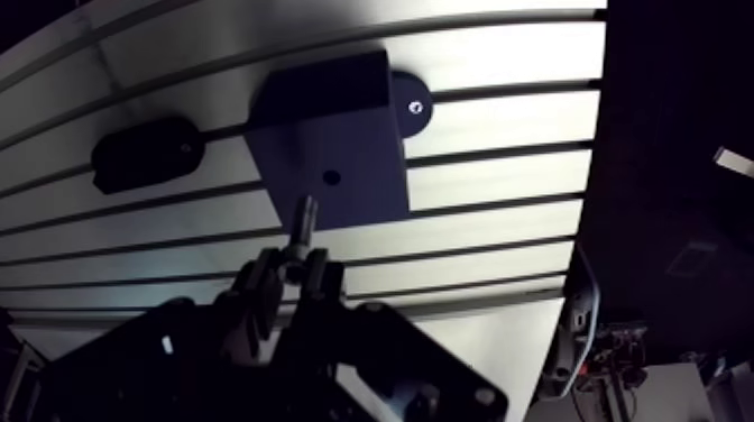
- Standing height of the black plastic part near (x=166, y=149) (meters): 0.025
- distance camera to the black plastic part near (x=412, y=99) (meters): 0.256
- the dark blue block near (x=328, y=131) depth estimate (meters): 0.203
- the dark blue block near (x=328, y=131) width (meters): 0.074
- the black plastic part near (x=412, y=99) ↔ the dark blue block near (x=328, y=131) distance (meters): 0.076
